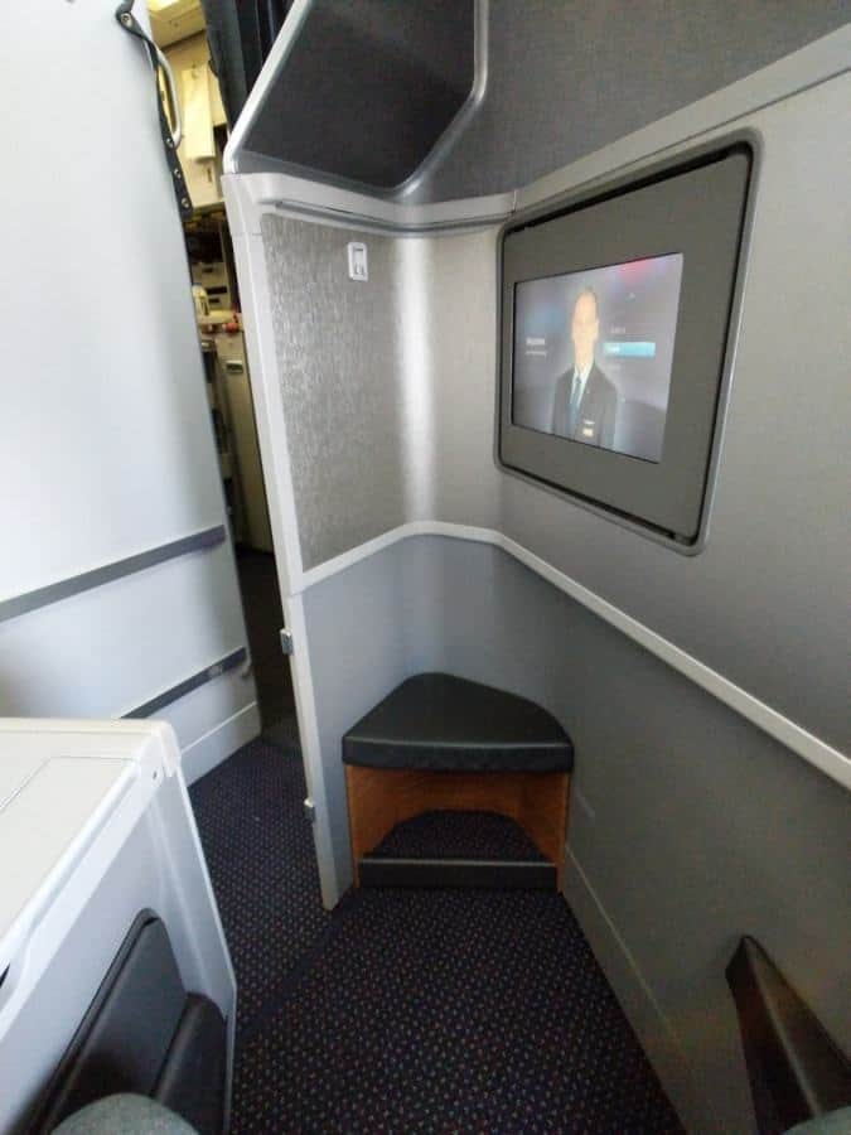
Input: Along its longest axis, how long is the dark gray leather seat cushion at column 457, row 729 in inches? Roughly is fine.
Output: about 14 inches
Input: What distance separates the video monitor bezel at column 702, row 328 from the camera in inches? Roughly is fine.
Output: about 25 inches
Input: Depth-wise, which is further back, the dark gray leather seat cushion at column 457, row 729 or the in-flight entertainment screen at column 598, row 353?
Output: the dark gray leather seat cushion
